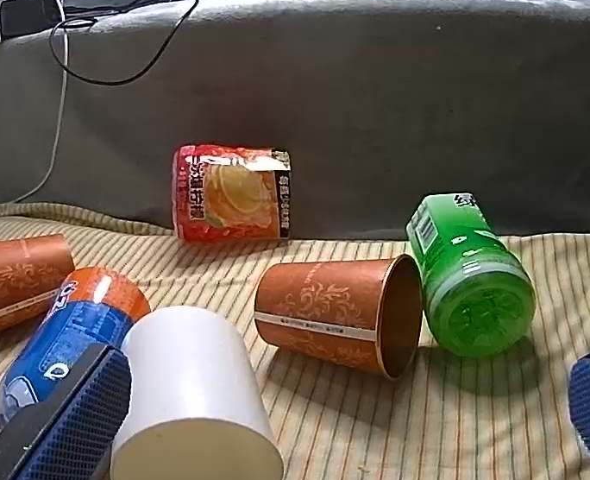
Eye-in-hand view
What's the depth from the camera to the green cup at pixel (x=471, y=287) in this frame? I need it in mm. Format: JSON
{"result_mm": 280}
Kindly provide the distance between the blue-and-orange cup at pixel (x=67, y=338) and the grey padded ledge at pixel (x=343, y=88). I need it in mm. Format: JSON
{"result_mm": 306}
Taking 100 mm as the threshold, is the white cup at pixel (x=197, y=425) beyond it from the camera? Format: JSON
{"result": true}
